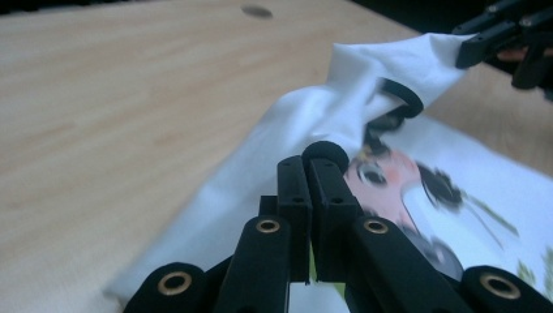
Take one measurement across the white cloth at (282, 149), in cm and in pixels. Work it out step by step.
True size: about 26.1 cm
Edges: (137, 260), (435, 34)
Size in the image = sqrt((435 - 137)^2 + (260 - 34)^2) = 374 px
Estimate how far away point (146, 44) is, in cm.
31.2
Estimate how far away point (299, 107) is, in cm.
17.6
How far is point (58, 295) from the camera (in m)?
0.136
